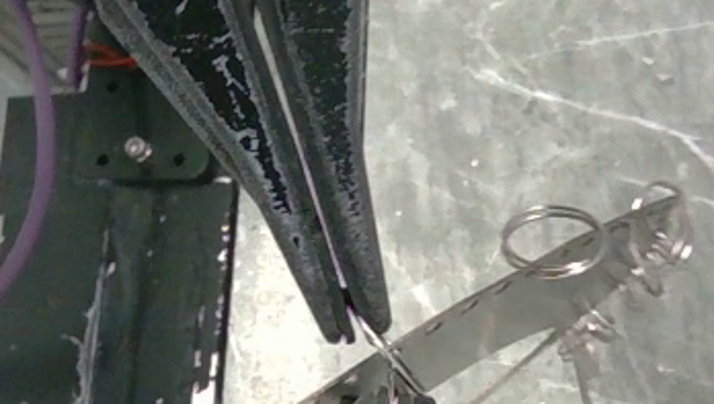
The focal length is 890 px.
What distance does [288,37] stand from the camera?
123mm

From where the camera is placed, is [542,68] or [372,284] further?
[542,68]

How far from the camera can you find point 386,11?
0.47m

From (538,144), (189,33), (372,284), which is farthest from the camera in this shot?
(538,144)

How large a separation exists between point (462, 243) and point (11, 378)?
23.0 centimetres

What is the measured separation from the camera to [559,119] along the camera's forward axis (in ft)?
1.43

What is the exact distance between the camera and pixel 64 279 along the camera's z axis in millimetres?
455

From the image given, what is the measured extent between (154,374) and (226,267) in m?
0.06

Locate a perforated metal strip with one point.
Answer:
(513,308)

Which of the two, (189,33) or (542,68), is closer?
(189,33)

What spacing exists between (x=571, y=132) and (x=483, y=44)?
0.214 ft

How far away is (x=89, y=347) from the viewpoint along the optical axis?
44.1 centimetres

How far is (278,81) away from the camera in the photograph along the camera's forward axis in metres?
0.13

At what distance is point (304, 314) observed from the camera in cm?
42.9

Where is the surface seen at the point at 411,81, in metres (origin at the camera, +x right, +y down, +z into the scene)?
(0.028, -0.060, 0.459)

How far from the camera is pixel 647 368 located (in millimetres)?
390

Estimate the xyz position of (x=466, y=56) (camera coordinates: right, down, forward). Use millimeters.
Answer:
(56, -72, 457)

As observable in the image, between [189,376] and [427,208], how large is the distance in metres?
0.14
